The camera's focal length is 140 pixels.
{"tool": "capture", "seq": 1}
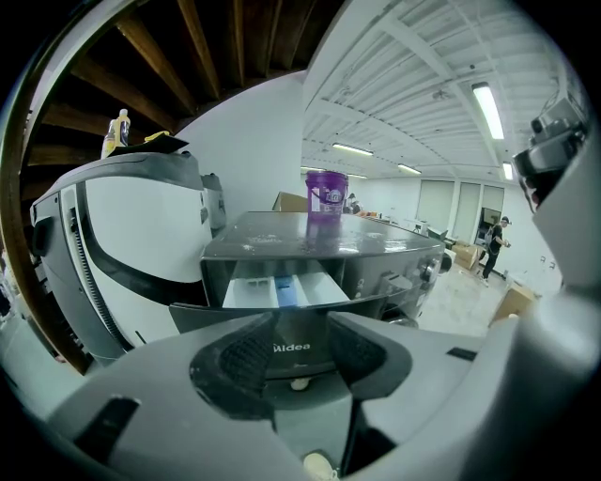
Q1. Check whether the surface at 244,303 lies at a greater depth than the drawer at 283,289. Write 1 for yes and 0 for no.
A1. 0

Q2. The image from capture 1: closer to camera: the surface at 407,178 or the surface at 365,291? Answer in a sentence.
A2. Between the surface at 407,178 and the surface at 365,291, the lens is nearest to the surface at 365,291.

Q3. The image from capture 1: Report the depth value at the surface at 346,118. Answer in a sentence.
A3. Measured from the camera, the surface at 346,118 is 2219 mm away.

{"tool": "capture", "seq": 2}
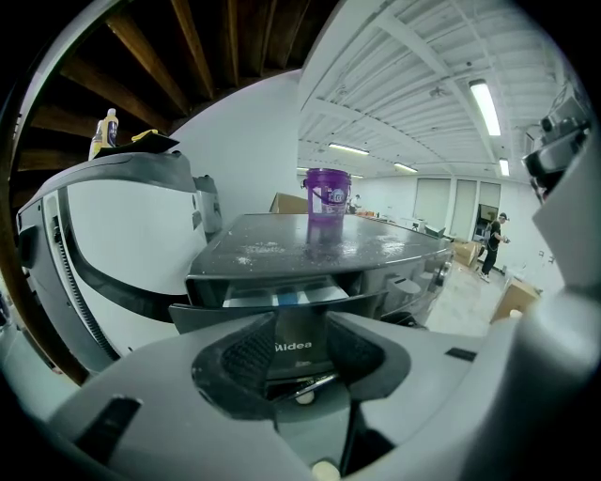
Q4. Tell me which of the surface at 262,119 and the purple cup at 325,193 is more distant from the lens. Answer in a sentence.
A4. From the camera's viewpoint, the farther of the surface at 262,119 and the purple cup at 325,193 is the surface at 262,119.

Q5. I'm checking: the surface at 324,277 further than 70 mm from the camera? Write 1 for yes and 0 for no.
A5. 1

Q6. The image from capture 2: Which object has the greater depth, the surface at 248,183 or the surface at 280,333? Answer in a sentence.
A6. Checking the surface at 248,183 against the surface at 280,333, the farther from the camera turns out to be the surface at 248,183.

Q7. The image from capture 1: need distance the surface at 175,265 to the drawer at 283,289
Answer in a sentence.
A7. The surface at 175,265 and the drawer at 283,289 sit about 336 mm from each other.

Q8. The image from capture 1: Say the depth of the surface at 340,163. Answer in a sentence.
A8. Looking through the camera, the surface at 340,163 is about 5240 mm away.

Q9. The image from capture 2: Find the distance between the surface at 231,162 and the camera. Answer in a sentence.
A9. The camera is separated from the surface at 231,162 by 1224 mm.

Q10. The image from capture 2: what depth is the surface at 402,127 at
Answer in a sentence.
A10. From where the picture was taken, the surface at 402,127 is about 2035 mm away.

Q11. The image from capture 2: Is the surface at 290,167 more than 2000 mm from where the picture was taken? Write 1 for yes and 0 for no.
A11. 0

